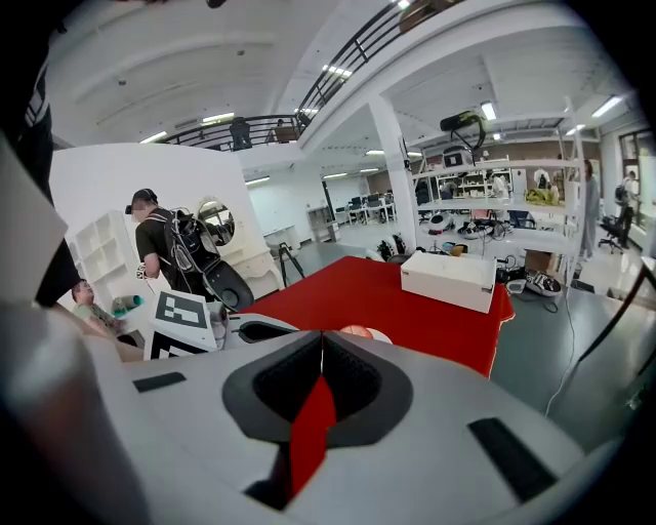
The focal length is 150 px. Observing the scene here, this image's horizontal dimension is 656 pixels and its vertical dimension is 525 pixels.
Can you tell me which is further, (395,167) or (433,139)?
(395,167)

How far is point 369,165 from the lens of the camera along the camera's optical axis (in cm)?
535.8

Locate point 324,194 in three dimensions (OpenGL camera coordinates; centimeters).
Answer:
(-3.6, 217.8, -514.1)

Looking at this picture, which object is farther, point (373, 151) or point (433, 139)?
point (373, 151)

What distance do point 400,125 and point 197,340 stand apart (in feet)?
14.899

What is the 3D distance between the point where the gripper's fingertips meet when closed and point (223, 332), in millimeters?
126

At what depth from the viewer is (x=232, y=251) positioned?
176.3 centimetres

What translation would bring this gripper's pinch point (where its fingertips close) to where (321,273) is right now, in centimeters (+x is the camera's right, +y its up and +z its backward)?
(-1.3, -2.3, -62.7)

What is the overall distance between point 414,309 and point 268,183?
5084 millimetres

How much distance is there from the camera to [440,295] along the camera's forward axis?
34.3cm

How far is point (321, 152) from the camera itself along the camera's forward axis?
12.634ft

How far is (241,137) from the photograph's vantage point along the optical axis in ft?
9.484

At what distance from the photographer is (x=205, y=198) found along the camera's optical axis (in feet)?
4.984

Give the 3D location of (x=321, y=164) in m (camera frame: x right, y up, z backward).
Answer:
(-0.138, 3.123, -4.773)

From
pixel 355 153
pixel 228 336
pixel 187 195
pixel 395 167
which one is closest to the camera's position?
pixel 228 336

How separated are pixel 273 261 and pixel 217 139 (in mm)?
3731

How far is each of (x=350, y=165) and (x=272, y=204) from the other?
3.130 meters

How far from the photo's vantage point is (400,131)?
1.639 meters

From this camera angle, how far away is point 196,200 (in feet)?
4.771

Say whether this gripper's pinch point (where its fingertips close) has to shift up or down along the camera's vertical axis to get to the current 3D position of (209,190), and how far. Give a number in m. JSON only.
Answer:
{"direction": "up", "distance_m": 0.863}

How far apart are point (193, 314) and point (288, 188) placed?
516.1 centimetres

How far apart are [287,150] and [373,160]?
133.35 inches

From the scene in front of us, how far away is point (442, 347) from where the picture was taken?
239 mm

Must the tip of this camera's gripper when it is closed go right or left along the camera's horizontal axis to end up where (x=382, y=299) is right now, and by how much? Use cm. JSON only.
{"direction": "right", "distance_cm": 17.8}

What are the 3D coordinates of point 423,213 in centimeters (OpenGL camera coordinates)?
(333.3, 147.5, -464.9)

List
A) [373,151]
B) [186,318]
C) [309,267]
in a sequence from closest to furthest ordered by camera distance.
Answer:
[186,318] → [309,267] → [373,151]

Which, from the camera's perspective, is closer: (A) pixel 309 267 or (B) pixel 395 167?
(B) pixel 395 167
